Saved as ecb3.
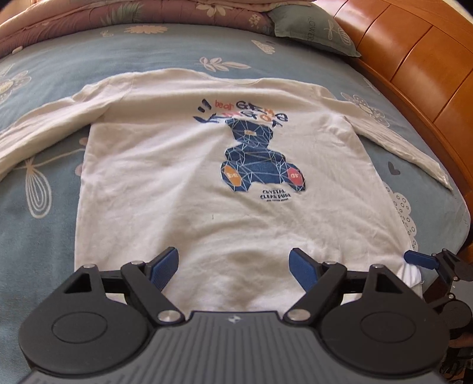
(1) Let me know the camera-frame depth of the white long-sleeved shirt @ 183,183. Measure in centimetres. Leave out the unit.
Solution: 20.9
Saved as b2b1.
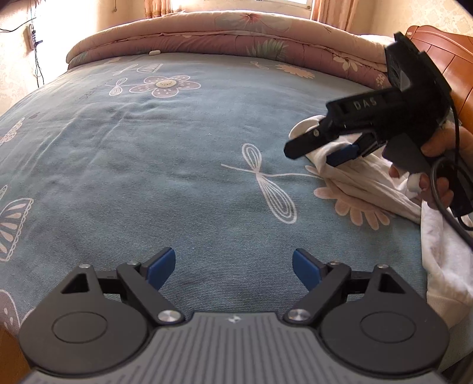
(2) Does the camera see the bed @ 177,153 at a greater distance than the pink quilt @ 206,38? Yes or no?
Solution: No.
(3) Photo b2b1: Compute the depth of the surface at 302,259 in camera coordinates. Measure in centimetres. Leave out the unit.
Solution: 12.4
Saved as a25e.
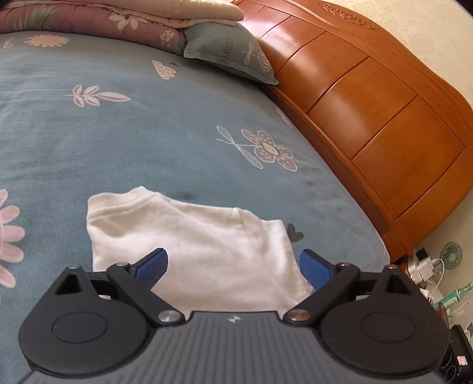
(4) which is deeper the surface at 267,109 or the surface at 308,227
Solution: surface at 267,109
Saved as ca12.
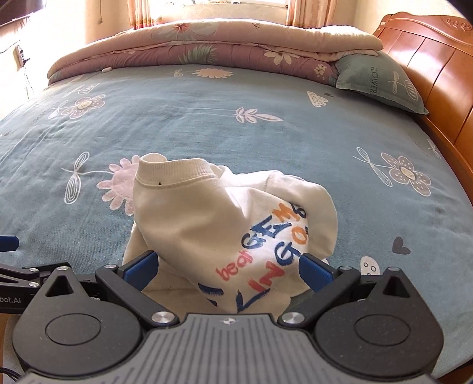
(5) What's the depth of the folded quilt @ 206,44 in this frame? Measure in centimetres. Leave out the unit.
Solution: 77.4
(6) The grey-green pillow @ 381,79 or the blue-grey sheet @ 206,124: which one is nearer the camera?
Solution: blue-grey sheet
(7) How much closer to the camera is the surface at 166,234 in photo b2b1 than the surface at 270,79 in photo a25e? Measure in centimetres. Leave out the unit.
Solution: 65.4
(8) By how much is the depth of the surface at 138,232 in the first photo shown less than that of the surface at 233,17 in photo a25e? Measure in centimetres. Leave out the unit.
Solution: 52.5
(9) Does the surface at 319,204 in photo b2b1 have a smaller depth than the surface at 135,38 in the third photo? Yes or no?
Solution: Yes.
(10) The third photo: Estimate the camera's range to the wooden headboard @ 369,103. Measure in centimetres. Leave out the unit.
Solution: 63.4
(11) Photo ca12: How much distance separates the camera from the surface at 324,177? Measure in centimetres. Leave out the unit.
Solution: 36.3
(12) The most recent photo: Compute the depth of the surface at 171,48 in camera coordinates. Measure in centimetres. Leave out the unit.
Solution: 79.5
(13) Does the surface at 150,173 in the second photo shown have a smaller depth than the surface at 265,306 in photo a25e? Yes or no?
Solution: No.
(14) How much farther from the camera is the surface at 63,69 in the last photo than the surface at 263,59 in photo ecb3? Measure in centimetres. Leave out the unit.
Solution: 37.6
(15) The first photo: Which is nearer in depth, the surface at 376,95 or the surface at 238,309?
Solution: surface at 238,309
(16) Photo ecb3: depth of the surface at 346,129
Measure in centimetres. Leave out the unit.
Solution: 33.5
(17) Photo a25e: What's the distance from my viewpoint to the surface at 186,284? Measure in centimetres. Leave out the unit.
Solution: 17.2
